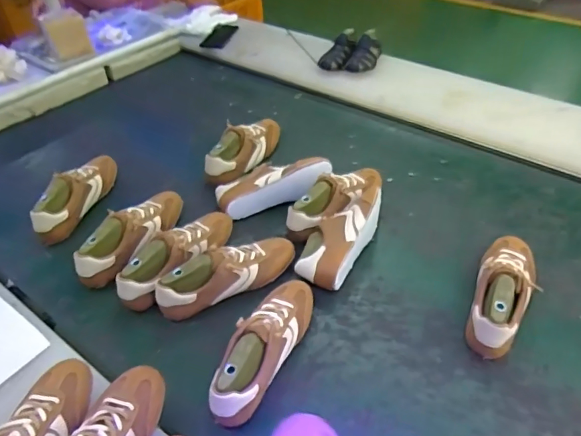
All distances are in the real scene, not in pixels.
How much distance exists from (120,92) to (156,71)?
134mm

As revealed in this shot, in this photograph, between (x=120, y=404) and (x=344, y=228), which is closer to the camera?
(x=120, y=404)

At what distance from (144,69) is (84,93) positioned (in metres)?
0.20

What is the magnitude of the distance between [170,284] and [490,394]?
1.581ft

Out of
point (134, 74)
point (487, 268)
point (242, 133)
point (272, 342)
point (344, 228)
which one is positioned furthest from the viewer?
point (134, 74)

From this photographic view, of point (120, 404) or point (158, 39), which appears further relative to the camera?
point (158, 39)

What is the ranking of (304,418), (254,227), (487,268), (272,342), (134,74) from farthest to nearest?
1. (134,74)
2. (254,227)
3. (487,268)
4. (272,342)
5. (304,418)

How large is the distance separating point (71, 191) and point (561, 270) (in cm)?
88.9

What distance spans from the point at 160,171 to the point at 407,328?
680 millimetres

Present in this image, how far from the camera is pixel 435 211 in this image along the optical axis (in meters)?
0.92

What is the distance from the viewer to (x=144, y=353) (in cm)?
68.9

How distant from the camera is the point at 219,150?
0.94 metres

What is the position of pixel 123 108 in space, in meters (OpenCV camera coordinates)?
(-0.456, -0.298, 1.264)

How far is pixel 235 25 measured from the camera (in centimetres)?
153.6

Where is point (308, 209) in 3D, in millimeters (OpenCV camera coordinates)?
(33, -15, 822)

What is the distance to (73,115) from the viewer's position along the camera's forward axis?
4.080ft

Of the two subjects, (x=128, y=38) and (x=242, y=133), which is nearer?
(x=242, y=133)

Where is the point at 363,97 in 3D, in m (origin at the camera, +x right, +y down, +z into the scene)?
(0.192, -0.315, 1.208)

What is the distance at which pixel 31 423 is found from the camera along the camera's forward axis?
0.50 metres

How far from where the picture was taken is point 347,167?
104.6cm

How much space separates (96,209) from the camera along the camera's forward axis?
3.039ft

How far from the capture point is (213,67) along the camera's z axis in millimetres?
1363

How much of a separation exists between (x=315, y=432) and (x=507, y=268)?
436mm
